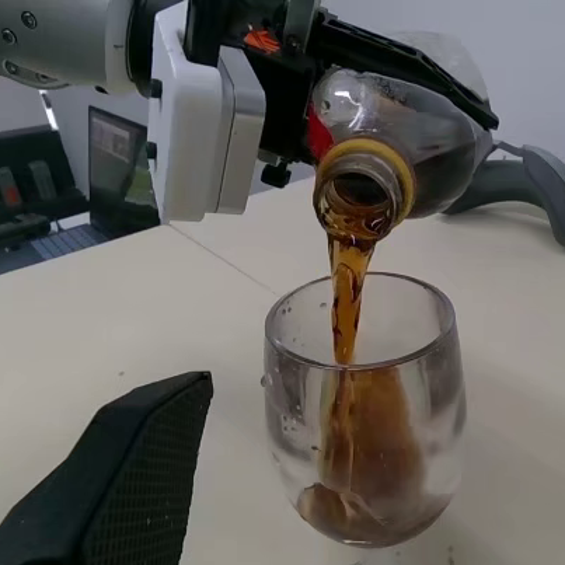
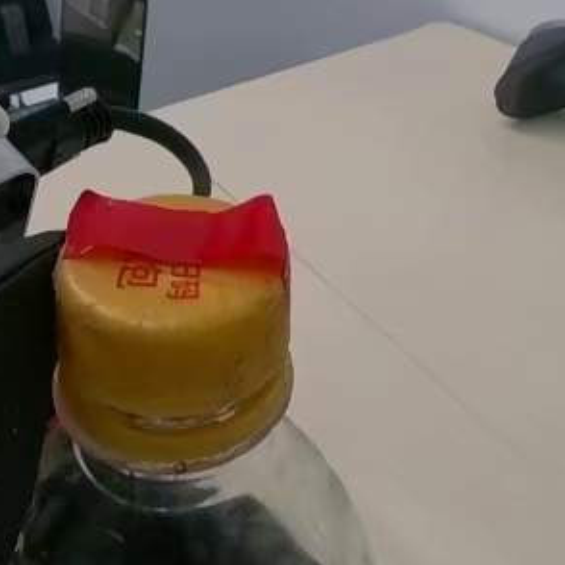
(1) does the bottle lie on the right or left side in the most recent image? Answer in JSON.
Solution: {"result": "left"}
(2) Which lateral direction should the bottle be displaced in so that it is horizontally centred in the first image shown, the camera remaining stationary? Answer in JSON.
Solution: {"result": "left"}
